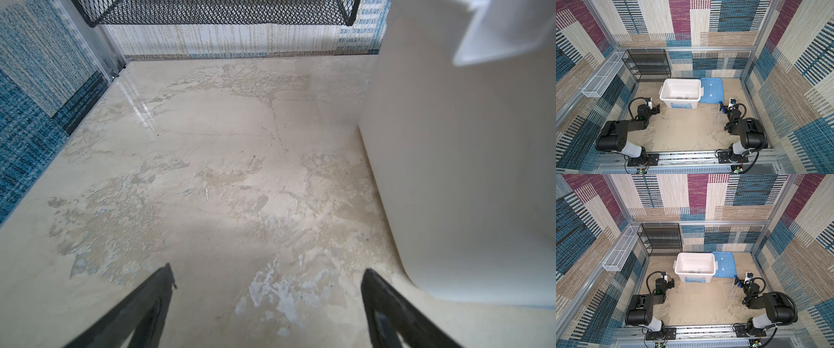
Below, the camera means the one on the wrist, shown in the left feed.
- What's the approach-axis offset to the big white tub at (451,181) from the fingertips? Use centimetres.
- About 2.8 cm
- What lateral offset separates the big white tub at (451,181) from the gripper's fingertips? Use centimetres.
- 10.1 cm to the right
